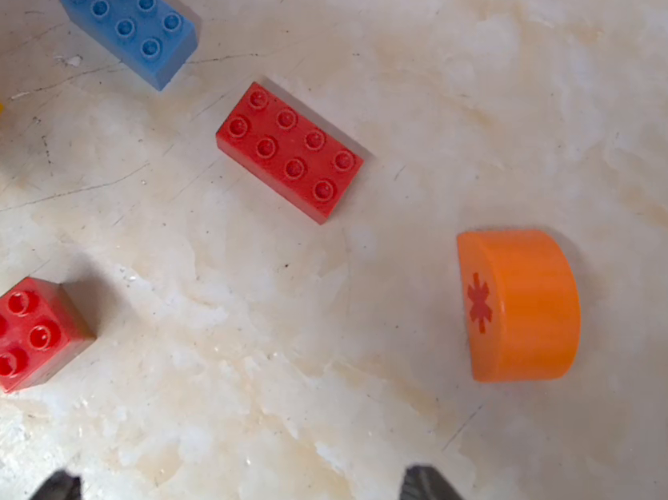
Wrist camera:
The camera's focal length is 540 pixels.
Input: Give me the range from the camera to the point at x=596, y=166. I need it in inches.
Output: approximately 11.7 in
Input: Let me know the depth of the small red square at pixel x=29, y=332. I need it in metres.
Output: approximately 0.199 m
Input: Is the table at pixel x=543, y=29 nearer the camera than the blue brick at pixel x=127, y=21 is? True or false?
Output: false
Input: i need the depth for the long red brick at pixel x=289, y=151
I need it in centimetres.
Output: approximately 25.3 cm
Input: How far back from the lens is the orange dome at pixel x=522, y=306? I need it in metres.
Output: approximately 0.241 m
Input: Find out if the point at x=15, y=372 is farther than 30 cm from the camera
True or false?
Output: false
